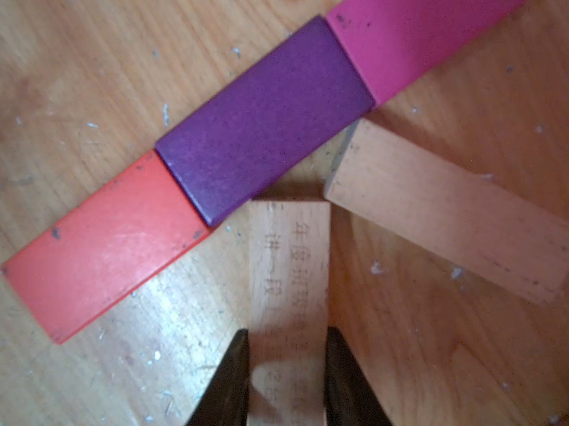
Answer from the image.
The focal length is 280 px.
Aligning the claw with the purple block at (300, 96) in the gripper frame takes 3 mm right and 74 mm up.
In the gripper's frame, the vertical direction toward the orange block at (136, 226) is up.
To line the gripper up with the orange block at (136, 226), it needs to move 46 mm left.
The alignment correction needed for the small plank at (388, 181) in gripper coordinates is 29 mm right and 53 mm up.
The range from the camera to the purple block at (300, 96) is 78 mm.
